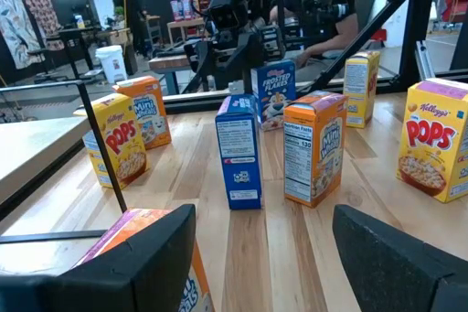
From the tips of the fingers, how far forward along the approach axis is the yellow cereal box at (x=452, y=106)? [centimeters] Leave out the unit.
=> 20.6
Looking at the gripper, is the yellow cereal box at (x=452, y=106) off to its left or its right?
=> right
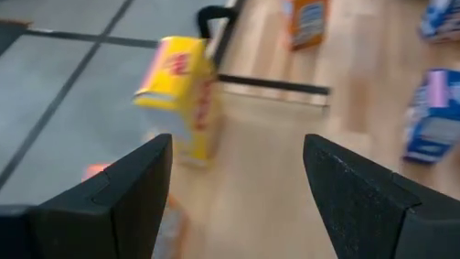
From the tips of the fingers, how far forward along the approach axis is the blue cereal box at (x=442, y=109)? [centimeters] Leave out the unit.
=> 21.3
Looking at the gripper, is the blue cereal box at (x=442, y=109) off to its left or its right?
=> right
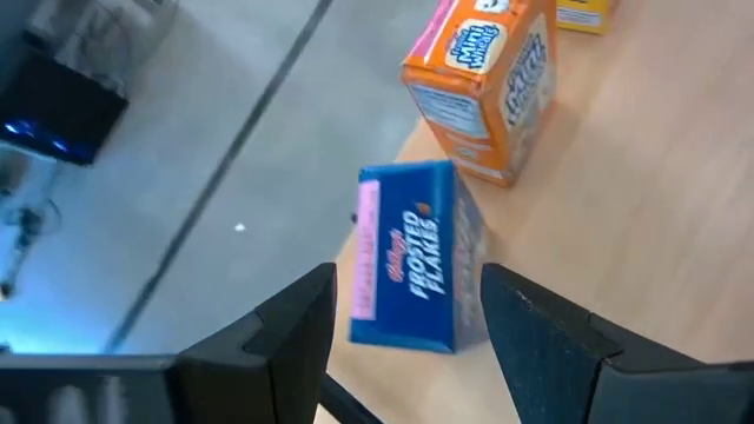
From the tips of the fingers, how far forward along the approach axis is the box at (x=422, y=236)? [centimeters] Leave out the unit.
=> 3.4
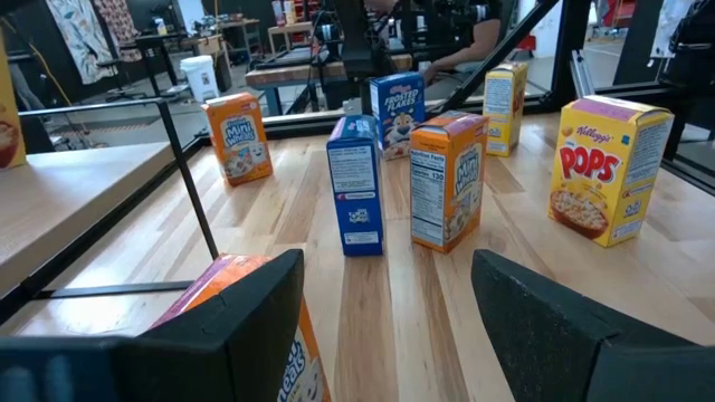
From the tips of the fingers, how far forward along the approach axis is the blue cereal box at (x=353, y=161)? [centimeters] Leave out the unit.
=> 21.6
